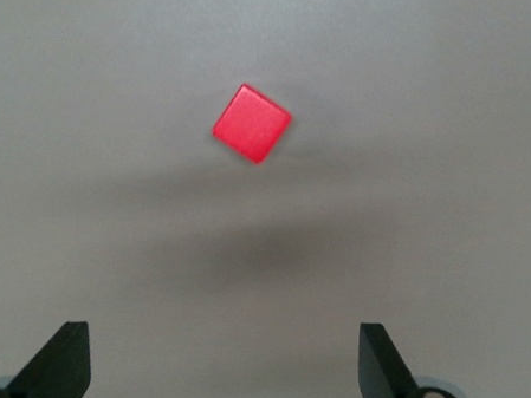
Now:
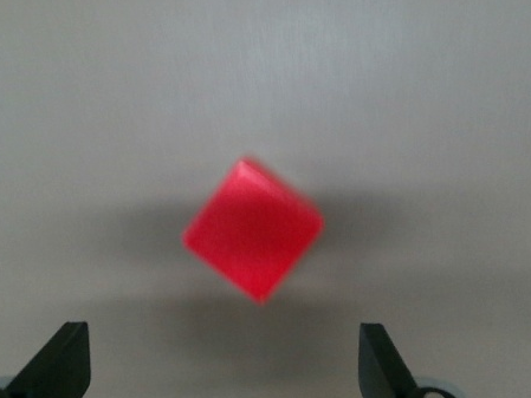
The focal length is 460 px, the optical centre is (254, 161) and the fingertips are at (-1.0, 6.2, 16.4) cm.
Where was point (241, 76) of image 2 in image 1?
[237, 33]
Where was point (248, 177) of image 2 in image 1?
[249, 94]
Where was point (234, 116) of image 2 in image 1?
[235, 59]
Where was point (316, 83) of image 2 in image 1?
[284, 35]
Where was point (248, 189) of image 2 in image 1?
[250, 101]
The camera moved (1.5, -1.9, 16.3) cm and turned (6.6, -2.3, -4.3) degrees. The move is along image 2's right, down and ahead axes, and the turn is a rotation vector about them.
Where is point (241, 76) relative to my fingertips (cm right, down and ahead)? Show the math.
In image 1: (237, 33)
Lens distortion: small
Without the rotation = (237, 33) rotated by (-6.6, 2.3, 4.3) degrees = (263, 88)
Disparity in x = 263 - 241 = 22 px
Pixels from centre = 263 - 254 = 9 px
Depth = (focal length * move right - pixels from centre * move ahead) / disparity = (460 * 1.5 - 9 * 16.3) / 22 = (690 - 146.7) / 22 = 543.3 / 22 = 24.7 cm
Right of the camera = (x - centre x) * depth / focal length = (241 - 254) * 24.7 / 460 = -0.7 cm
Down from the camera = (y - centre y) * depth / focal length = (76 - 161) * 24.7 / 460 = -4.6 cm
Offset = (right, down, depth) - fingertips = (-0.7, -4.6, 24.7) - (-1.0, 6.2, 16.4) = (0.3, -10.8, 8.3) cm
Between the fingers? no
